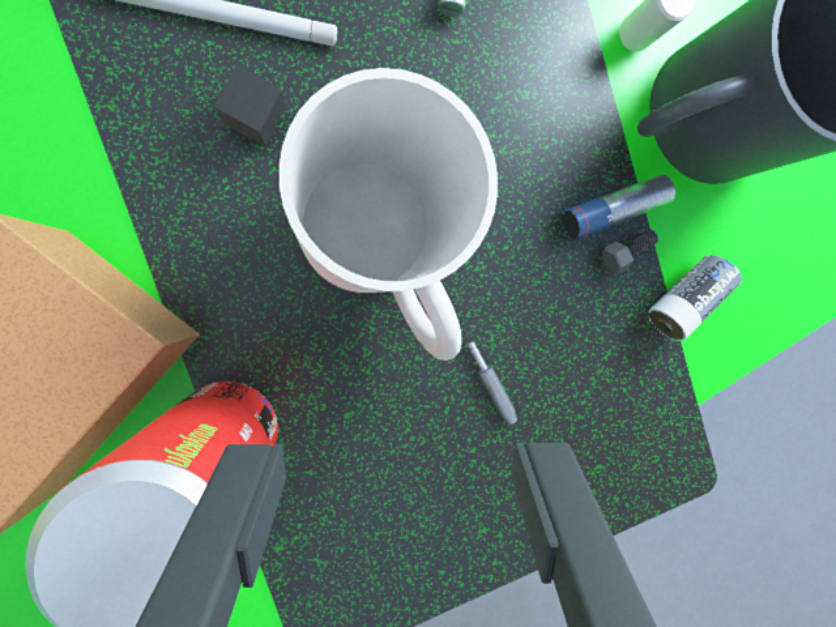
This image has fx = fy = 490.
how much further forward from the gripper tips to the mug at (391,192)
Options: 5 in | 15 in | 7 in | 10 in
7 in
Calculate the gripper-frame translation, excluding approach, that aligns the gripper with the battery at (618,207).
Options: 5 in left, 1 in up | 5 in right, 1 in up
5 in right, 1 in up
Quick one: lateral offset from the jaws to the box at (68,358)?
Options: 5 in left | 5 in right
5 in left
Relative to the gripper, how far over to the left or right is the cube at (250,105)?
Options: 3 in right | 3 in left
3 in left
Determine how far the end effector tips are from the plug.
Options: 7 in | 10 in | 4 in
7 in
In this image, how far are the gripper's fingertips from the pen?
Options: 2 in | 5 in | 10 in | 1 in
10 in
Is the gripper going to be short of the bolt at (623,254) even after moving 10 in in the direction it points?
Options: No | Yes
No
